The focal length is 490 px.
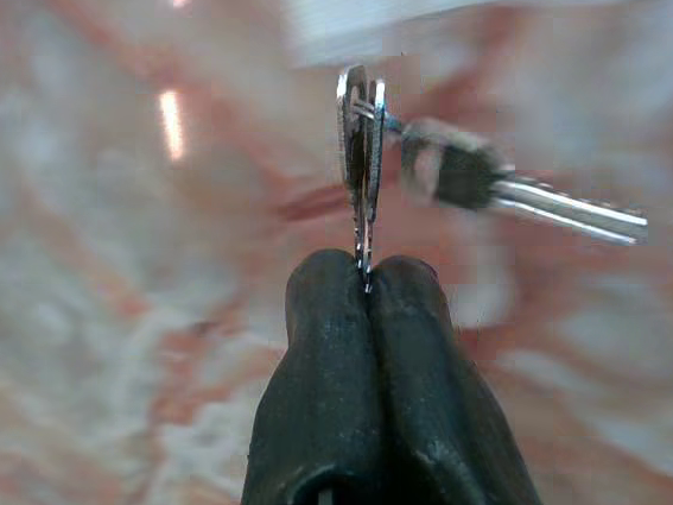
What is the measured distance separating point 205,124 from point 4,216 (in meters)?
0.126

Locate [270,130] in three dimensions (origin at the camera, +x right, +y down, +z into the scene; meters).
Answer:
(-0.023, -0.043, 0.169)

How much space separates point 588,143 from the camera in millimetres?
142

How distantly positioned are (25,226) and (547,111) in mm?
227

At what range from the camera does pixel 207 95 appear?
16.9cm

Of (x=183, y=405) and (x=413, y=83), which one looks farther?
(x=183, y=405)

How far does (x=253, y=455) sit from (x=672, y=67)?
142 millimetres

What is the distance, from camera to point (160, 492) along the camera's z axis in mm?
300

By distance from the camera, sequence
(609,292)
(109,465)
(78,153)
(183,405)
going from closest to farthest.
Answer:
(609,292) → (78,153) → (183,405) → (109,465)

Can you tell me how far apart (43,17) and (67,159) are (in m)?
0.054

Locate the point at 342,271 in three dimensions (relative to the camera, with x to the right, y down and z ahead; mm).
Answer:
(1, 3, 89)

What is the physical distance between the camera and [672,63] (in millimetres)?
129

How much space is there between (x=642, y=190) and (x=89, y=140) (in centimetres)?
19.8

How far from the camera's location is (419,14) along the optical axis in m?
0.140

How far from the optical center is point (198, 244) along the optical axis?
0.656 ft

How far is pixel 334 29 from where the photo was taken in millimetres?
147

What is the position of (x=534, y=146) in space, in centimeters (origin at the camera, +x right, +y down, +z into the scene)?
(5.9, -3.2, 14.6)

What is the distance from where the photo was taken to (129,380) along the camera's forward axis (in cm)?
25.6

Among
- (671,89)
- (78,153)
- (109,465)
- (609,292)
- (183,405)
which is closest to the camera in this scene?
(671,89)

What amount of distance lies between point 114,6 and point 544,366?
0.200m

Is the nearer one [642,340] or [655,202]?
[655,202]

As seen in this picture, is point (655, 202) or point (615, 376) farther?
point (615, 376)

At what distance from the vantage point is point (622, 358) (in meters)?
0.171
